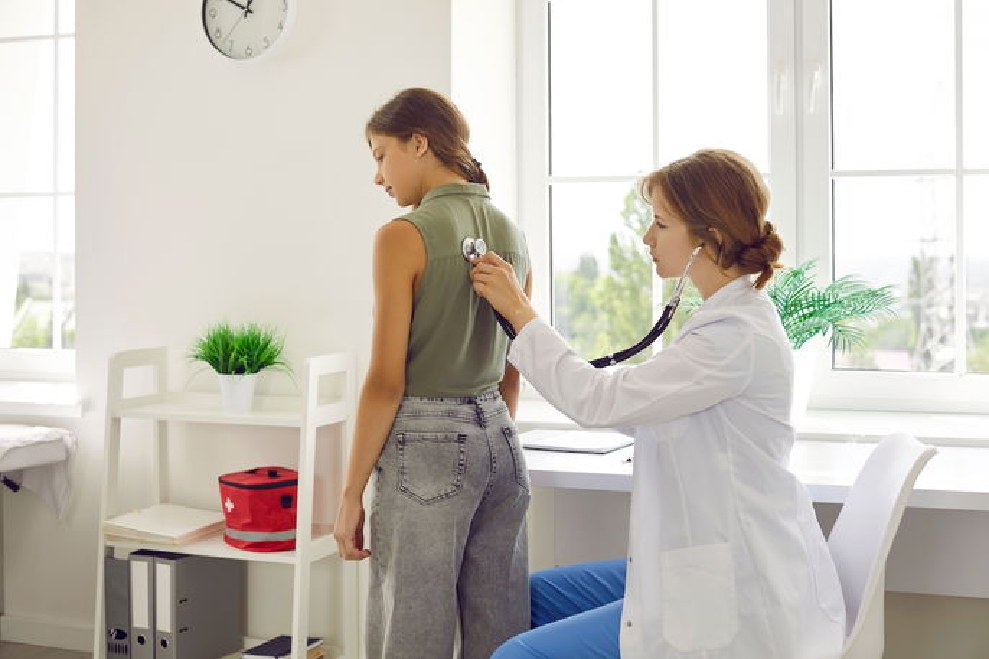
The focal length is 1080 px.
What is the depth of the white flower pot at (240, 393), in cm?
260.9
